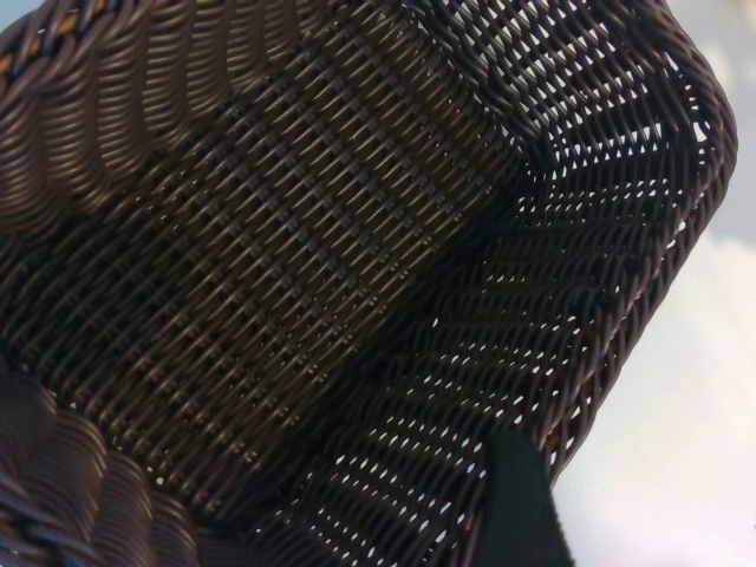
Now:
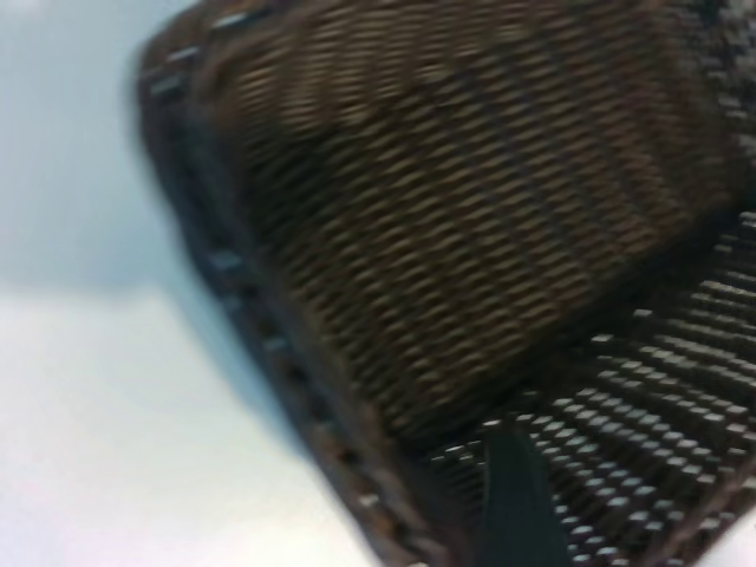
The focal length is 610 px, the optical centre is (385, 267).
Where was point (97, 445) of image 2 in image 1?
out of view
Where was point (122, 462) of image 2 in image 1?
out of view
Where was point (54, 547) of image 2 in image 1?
out of view
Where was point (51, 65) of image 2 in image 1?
out of view
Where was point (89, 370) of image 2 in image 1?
out of view
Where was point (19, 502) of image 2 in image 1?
out of view
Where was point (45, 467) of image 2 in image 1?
out of view
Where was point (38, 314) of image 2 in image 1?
out of view
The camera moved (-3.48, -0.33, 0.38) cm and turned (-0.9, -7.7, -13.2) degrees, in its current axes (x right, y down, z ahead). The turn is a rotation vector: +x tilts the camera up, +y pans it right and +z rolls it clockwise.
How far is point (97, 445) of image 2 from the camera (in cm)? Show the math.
Match in image 1: out of view, so can't triangulate
Estimated depth ≈ 24.2 cm
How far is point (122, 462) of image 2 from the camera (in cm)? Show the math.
Match in image 1: out of view, so can't triangulate
Estimated depth ≈ 24.5 cm
